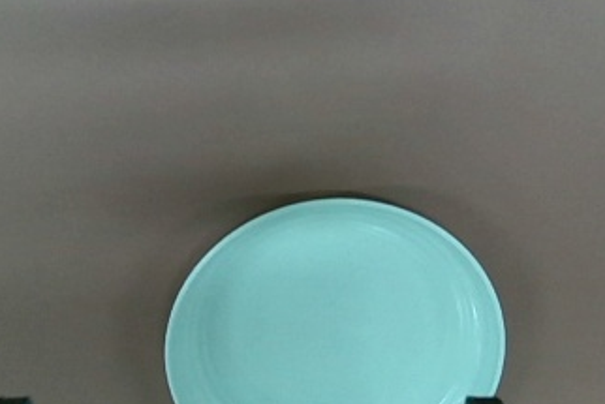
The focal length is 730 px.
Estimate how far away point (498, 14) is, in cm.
39.6
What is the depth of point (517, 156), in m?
0.418
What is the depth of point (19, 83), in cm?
39.6
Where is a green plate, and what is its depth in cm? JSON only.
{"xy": [335, 331], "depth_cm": 43.9}
